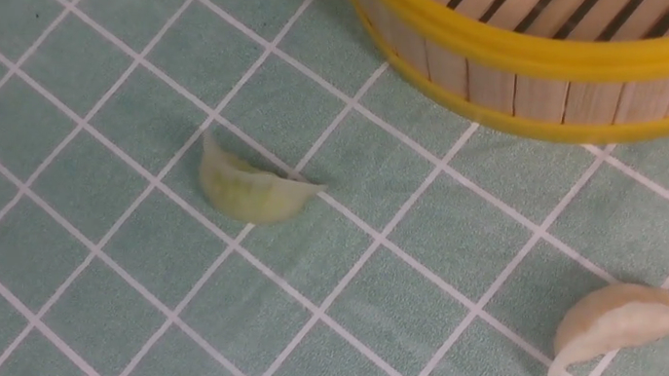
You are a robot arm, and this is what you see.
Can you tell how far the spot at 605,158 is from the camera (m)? about 0.359 metres
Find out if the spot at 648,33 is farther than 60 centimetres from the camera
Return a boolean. false
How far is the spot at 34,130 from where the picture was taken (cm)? about 40.9 centimetres
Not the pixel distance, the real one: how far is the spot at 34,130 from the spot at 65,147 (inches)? about 0.8 inches
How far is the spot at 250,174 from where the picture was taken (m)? about 0.354 metres
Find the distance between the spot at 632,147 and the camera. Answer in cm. about 35.8 centimetres
